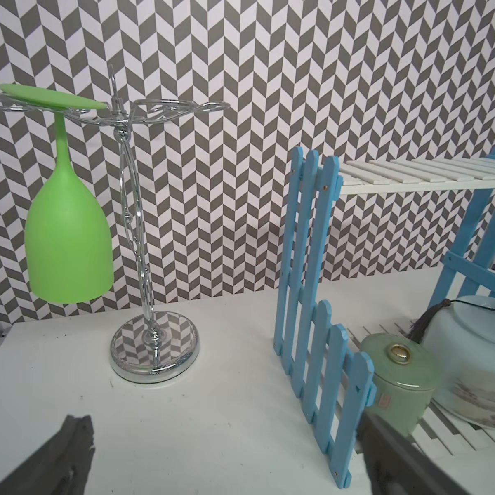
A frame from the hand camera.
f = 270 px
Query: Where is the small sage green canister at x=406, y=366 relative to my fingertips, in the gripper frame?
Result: right: 215 millimeters / down: 144 millimeters / forward: 165 millimeters
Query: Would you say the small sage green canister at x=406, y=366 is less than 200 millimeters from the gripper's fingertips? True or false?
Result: false
